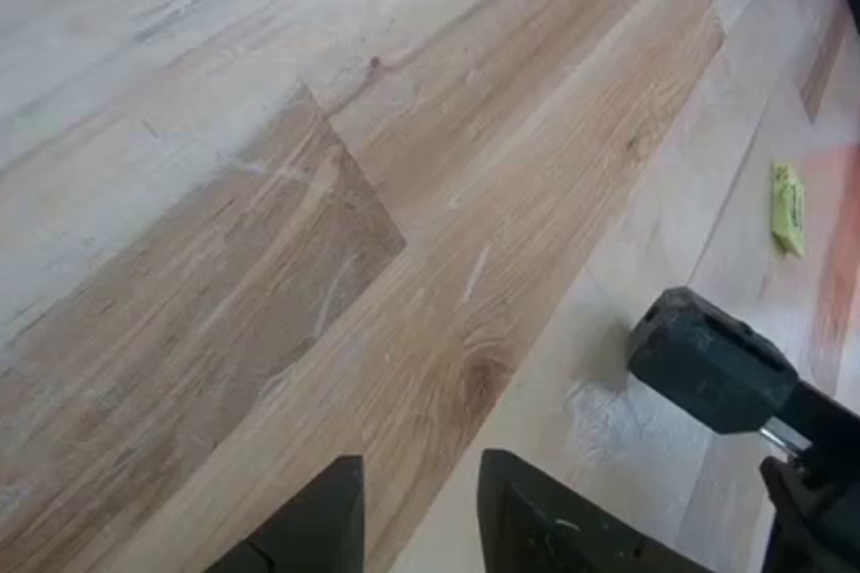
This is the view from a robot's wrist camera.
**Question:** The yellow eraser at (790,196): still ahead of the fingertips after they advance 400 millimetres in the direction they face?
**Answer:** no

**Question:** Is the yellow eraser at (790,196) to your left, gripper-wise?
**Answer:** no

